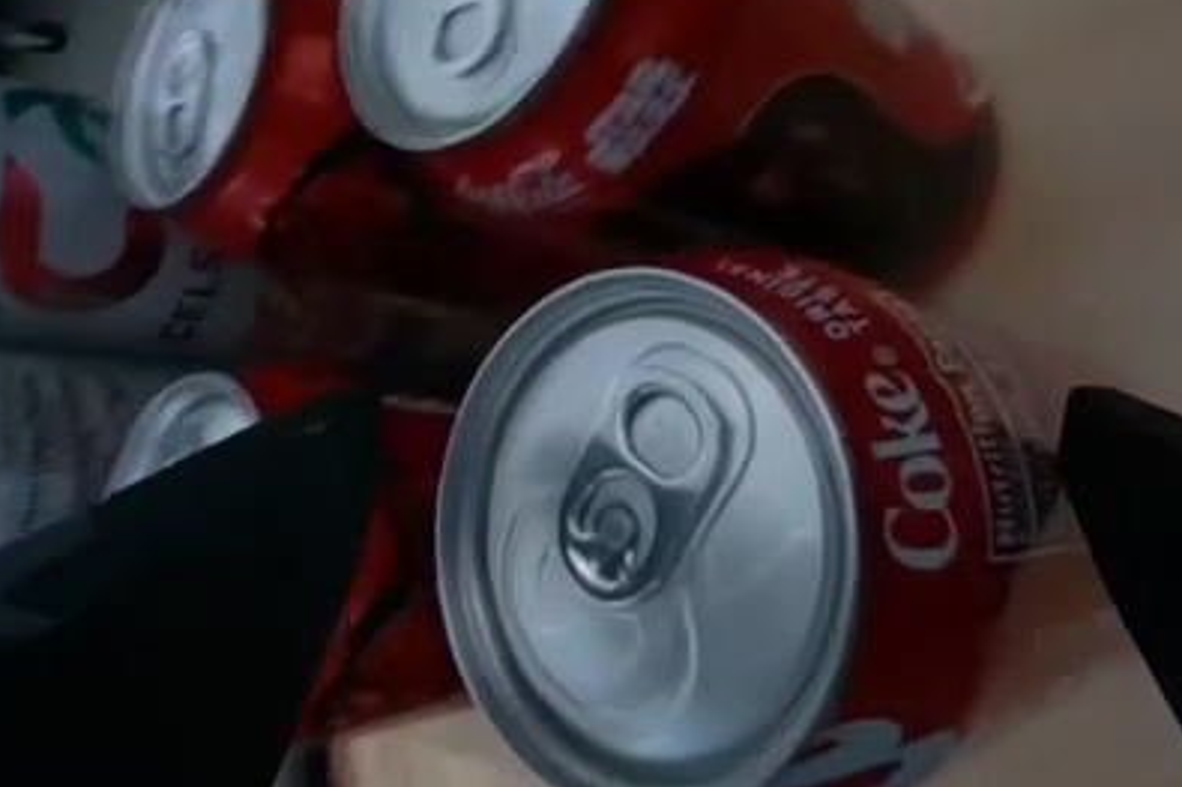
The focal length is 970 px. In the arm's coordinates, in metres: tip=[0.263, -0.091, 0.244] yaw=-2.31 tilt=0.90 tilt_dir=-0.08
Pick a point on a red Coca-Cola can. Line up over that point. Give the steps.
Red Coca-Cola can: pixel (653, 82)
Where the gripper would land: (732, 434)
Error right in the picture ≈ -0.006 m
Error up in the picture ≈ 0.044 m
Picture right, in the arm's axes = (cos(yaw), sin(yaw)) = (cos(-2.31), sin(-2.31)) = (-0.674, -0.739)
Picture up, in the arm's axes = (-sin(yaw), cos(yaw)) = (0.739, -0.674)
Move = error right × picture right + error up × picture up = -0.006 × (-0.674, -0.739) + 0.044 × (0.739, -0.674) = (0.037, -0.025) m
Goal = tip + move = (0.263, -0.091) + (0.037, -0.025) = (0.300, -0.116) m
Distance to move = √(0.037² + (-0.025)²) = 0.045 m
Lined up before moving (within 0.02 m)? 0.045 ≥ 0.02, so no
